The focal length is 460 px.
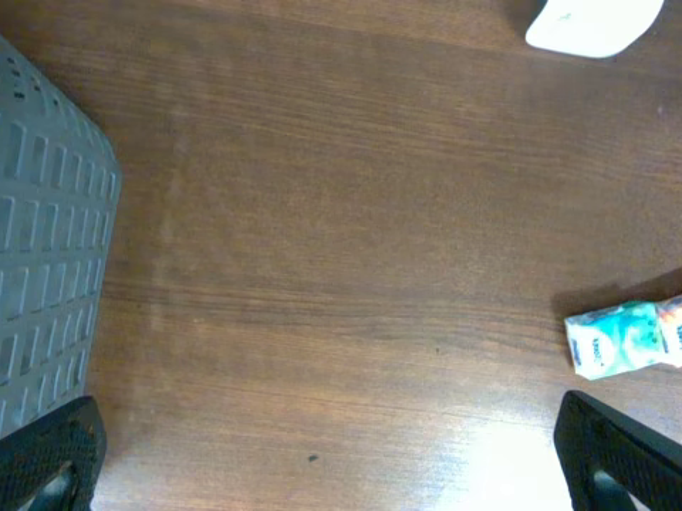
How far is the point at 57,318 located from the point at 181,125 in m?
0.195

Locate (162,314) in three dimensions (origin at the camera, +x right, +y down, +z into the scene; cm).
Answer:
(-16.0, 5.3, 40.9)

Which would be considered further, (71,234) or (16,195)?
(71,234)

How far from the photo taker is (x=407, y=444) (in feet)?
1.387

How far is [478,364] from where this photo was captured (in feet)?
1.398

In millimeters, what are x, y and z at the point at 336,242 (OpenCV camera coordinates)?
(-5, -12, 418)

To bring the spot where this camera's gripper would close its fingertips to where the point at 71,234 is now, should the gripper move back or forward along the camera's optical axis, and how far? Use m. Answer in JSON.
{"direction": "forward", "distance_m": 0.215}

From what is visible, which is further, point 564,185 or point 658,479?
point 564,185

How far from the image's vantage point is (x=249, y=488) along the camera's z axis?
41.4 centimetres

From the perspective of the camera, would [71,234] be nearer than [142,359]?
Yes

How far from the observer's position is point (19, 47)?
1.314ft

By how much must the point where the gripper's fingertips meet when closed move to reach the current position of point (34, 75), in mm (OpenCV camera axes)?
(-168, -134, 157)

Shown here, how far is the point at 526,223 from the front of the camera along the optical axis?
0.428m

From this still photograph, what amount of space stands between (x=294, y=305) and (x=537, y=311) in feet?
0.737

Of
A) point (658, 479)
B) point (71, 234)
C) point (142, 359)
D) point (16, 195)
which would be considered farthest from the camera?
point (142, 359)

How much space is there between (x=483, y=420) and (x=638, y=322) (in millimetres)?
161

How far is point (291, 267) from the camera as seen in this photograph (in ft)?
1.363

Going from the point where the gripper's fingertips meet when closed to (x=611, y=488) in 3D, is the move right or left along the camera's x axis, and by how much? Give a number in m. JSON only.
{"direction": "right", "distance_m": 0.049}

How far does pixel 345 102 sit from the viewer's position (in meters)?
0.418

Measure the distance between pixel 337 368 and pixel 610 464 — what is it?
351mm

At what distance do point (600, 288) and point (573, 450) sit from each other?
39.5 cm

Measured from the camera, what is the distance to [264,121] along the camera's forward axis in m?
0.414

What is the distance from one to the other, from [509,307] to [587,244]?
0.094 metres

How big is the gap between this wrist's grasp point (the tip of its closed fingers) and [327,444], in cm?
35.2

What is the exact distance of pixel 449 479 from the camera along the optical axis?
425 mm

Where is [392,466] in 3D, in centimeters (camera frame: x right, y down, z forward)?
(4.7, 19.4, 42.2)

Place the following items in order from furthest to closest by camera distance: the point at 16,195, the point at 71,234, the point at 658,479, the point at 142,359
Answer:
1. the point at 142,359
2. the point at 71,234
3. the point at 16,195
4. the point at 658,479
